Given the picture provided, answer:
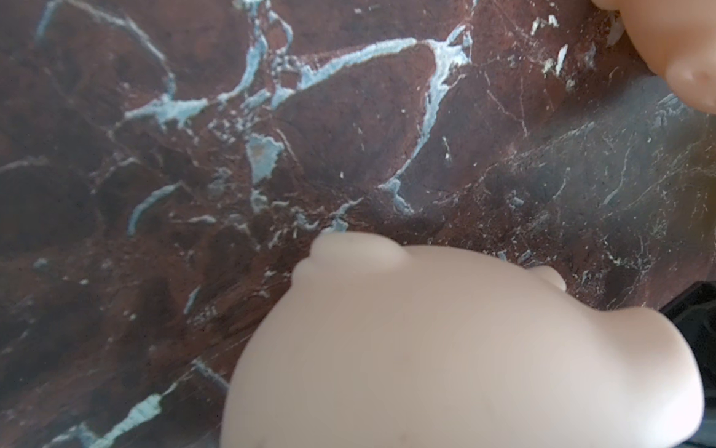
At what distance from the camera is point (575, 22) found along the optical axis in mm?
166

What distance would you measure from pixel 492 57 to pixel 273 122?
8.5 centimetres

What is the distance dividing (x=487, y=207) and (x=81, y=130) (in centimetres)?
13.0

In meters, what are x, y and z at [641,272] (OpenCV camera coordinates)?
(0.154, 0.025, 0.200)

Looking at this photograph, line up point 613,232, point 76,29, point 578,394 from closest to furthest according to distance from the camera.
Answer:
point 578,394, point 76,29, point 613,232

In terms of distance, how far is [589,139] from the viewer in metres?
0.176

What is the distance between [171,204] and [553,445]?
0.114m

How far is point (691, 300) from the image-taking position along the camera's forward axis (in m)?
0.133

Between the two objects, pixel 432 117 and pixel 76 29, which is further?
pixel 432 117

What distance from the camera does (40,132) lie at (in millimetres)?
119

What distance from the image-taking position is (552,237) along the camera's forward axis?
0.579ft

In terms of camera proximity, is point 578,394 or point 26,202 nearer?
point 578,394

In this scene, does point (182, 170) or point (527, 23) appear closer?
point (182, 170)

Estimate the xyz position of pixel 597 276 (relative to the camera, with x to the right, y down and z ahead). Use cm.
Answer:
(12.1, 2.5, 18.9)

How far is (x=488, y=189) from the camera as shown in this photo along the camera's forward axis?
0.163 metres

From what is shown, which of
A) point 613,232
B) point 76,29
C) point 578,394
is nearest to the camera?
point 578,394

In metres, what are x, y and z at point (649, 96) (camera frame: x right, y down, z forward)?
(0.144, -0.059, 0.185)

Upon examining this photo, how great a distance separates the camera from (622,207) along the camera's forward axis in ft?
0.619

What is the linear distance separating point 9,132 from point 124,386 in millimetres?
68

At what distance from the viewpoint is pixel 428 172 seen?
6.02 inches

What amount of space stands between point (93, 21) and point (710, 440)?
19.3 centimetres

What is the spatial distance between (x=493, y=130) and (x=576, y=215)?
6.0 centimetres

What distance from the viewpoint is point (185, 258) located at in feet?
0.434
